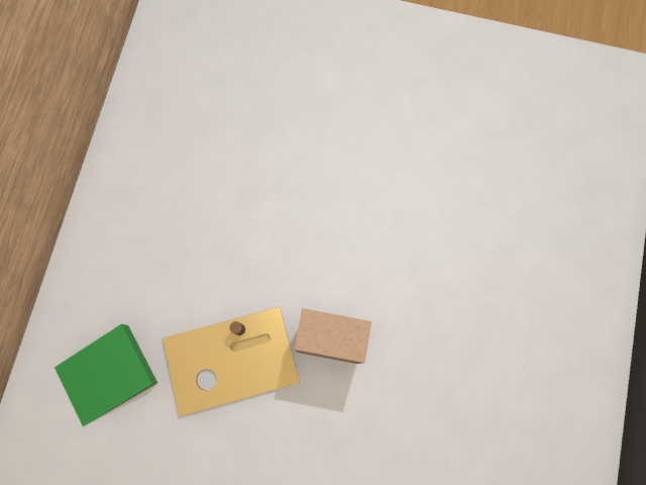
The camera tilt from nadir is 12 deg.
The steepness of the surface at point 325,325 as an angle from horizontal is 0 deg.
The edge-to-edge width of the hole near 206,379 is 3 cm.
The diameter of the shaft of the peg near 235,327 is 2 cm.
